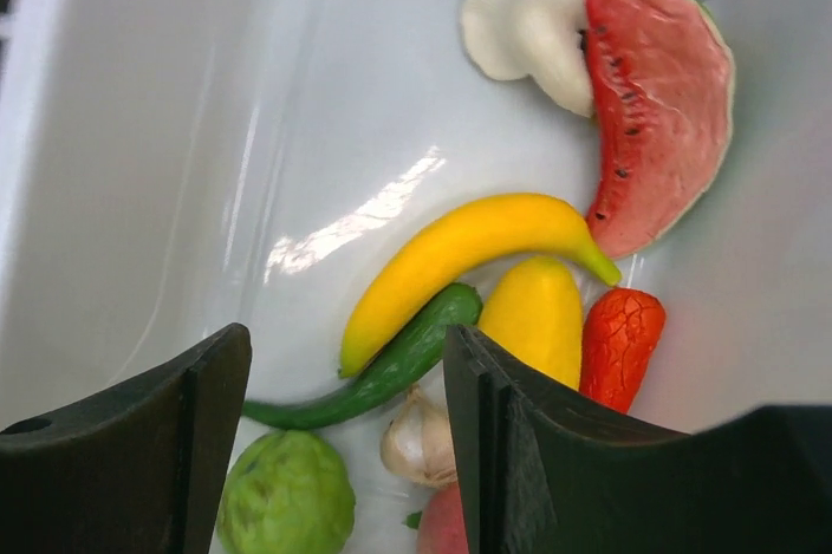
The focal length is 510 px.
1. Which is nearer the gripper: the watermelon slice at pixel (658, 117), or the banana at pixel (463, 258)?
banana
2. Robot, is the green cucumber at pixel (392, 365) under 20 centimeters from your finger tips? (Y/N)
Y
